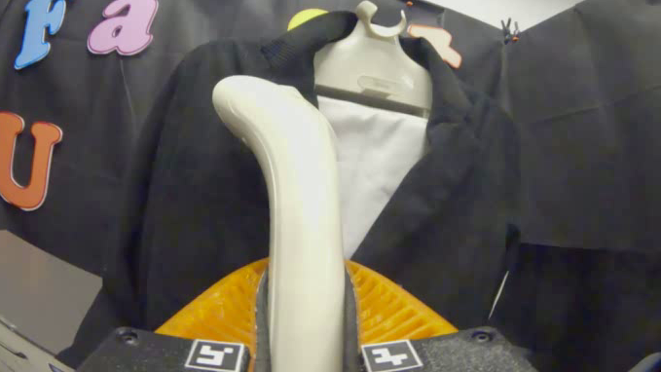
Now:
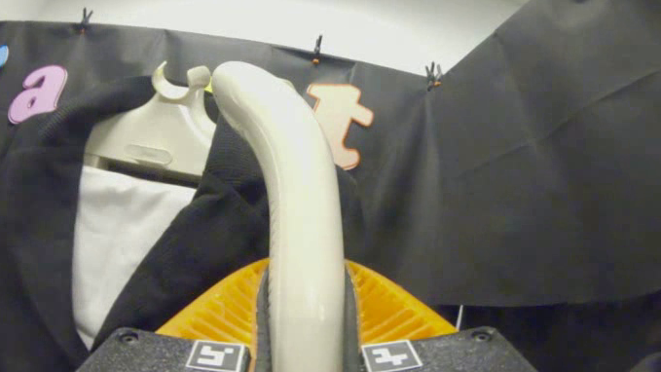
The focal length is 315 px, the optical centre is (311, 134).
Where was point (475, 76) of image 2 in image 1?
[552, 40]
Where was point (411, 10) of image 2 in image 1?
out of view
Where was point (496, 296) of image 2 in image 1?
[552, 236]
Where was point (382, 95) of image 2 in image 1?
[467, 42]
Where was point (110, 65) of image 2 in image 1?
out of view
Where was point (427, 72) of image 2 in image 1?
[503, 26]
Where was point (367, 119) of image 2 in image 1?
[456, 61]
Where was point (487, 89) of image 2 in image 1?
[563, 54]
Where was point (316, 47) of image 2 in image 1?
out of view
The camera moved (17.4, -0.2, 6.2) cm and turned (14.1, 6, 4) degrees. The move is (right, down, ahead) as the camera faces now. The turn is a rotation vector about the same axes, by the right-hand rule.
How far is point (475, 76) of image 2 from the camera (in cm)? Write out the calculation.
Match in image 1: (552, 40)
Lens distortion: too large to triangulate
Depth ~ 70.6 cm
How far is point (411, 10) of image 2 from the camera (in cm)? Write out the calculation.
Match in image 1: out of view, so can't triangulate
Depth ~ 121.0 cm
